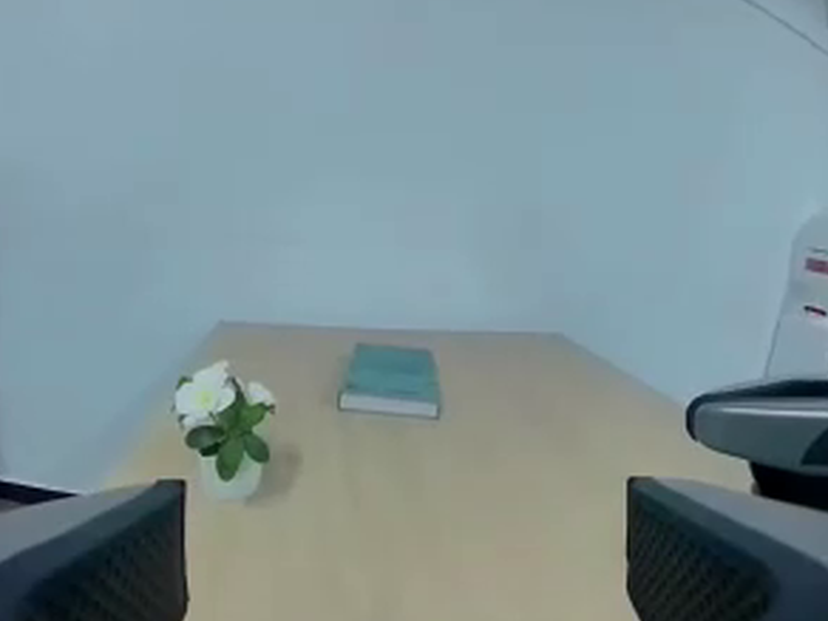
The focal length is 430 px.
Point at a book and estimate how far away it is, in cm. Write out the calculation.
Pixel: (389, 378)
Endpoints: (346, 376), (436, 384)
Apparent size = sqrt((436 - 346)**2 + (384 - 376)**2) = 90 px
Real size ~ 15.7 cm
Depth = focal length * real size / apparent size = 430 * 15.7 / 90 = 75.0 cm
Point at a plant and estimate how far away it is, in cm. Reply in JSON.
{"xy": [219, 409], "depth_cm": 38.9}
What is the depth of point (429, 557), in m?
0.38
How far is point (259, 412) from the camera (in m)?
0.41
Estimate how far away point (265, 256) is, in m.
1.10
